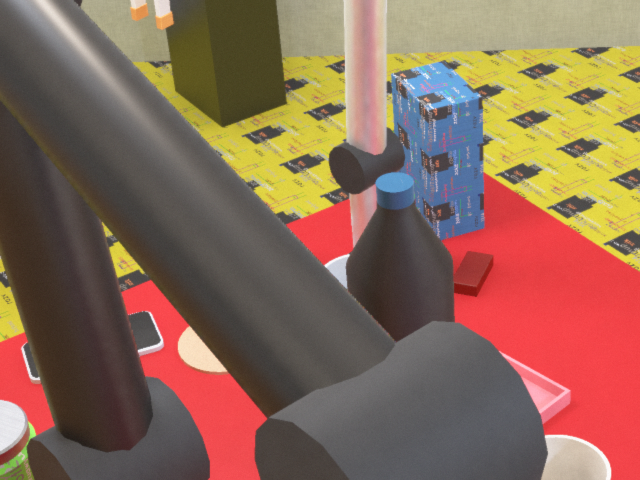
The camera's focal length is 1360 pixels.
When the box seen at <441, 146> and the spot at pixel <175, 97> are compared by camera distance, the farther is the spot at pixel <175, 97>.
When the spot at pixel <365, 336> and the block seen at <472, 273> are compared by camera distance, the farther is the block seen at <472, 273>.
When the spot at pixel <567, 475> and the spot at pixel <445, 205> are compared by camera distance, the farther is the spot at pixel <445, 205>.
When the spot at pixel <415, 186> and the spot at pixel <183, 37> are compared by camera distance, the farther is the spot at pixel <183, 37>.
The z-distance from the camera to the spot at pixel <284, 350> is 0.66 metres.
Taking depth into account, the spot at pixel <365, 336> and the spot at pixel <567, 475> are 0.56 metres apart.
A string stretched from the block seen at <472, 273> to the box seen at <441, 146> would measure 0.14 metres.
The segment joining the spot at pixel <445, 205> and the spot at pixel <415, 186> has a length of 0.05 metres.
